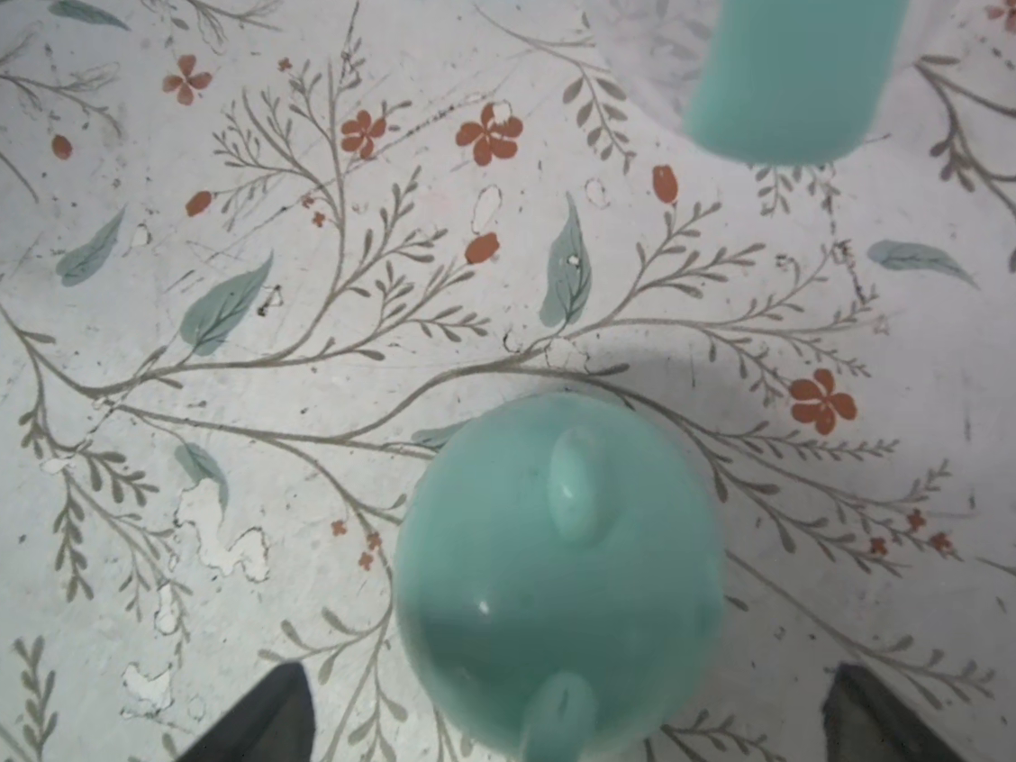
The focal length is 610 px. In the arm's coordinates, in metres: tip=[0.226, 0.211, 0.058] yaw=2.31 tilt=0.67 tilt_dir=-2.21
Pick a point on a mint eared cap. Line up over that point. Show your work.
Mint eared cap: pixel (557, 571)
Where the gripper would land: (574, 705)
Error right in the picture ≈ -0.003 m
Error up in the picture ≈ 0.019 m
Picture right, in the arm's axes = (cos(yaw), sin(yaw)) = (cos(2.31), sin(2.31)) = (-0.674, 0.739)
Picture up, in the arm's axes = (-sin(yaw), cos(yaw)) = (-0.739, -0.674)
Move = error right × picture right + error up × picture up = -0.003 × (-0.674, 0.739) + 0.019 × (-0.739, -0.674) = (-0.012, -0.015) m
Goal = tip + move = (0.226, 0.211) + (-0.012, -0.015) = (0.214, 0.196) m
Length of the move = √((-0.012)² + (-0.015)²) = 0.019 m
Lined up before the move (within 0.02 m)? 0.019 < 0.02, so yes
